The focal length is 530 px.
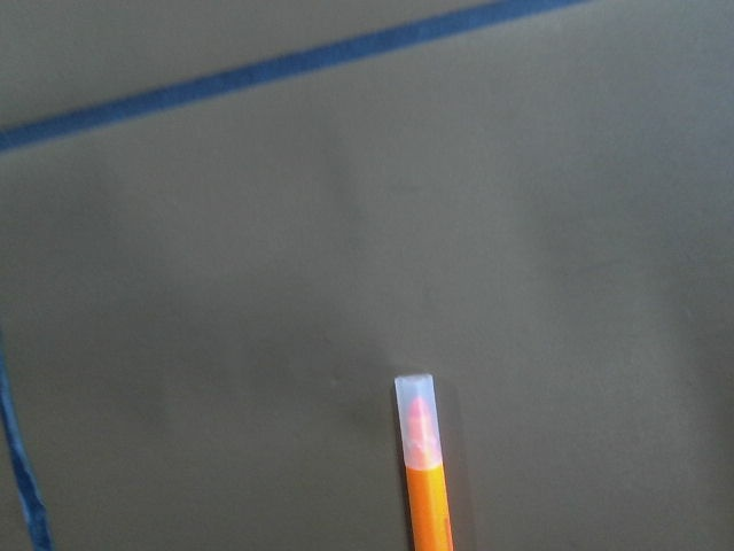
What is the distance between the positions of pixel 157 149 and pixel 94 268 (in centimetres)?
5.9

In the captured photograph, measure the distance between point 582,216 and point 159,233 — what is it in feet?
0.602

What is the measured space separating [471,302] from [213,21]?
0.168m

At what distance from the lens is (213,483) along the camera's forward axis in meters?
0.234

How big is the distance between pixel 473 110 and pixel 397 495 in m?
0.169

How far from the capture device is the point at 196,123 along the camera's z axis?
0.771 feet

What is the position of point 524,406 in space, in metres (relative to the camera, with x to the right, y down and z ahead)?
(0.067, 0.055, 0.228)

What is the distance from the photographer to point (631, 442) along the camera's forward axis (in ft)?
0.743

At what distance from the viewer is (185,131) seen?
0.772ft

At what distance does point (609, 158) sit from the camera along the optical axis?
227mm

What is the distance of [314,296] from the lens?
0.763 feet

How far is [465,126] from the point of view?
0.755 feet

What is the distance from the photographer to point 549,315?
22.8cm

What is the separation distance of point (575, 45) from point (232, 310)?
0.614 feet

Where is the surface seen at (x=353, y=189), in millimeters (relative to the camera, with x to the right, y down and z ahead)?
(-6, -39, 232)

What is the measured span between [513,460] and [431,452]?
37 millimetres

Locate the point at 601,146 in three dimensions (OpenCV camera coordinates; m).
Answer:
(0.100, -0.056, 0.227)

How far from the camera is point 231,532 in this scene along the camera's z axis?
0.766 feet
